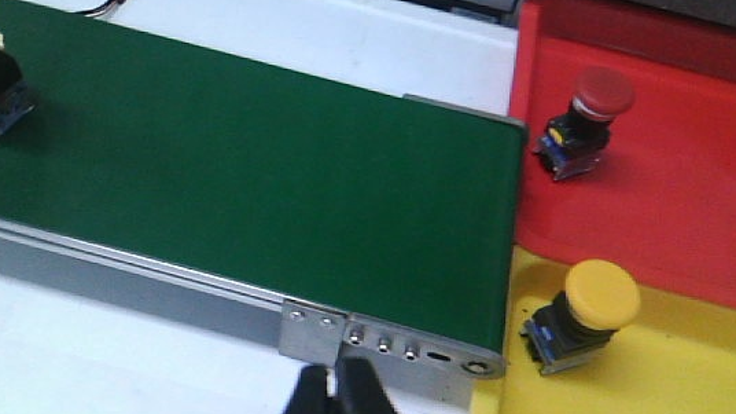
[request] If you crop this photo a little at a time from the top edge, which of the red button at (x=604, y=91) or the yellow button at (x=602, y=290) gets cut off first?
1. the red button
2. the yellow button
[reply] 1
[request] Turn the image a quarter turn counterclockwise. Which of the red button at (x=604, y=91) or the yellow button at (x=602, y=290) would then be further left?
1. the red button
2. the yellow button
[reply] 1
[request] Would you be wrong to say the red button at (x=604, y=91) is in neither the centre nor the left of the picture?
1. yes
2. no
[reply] 2
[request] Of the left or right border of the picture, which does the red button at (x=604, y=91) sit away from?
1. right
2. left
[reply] 2
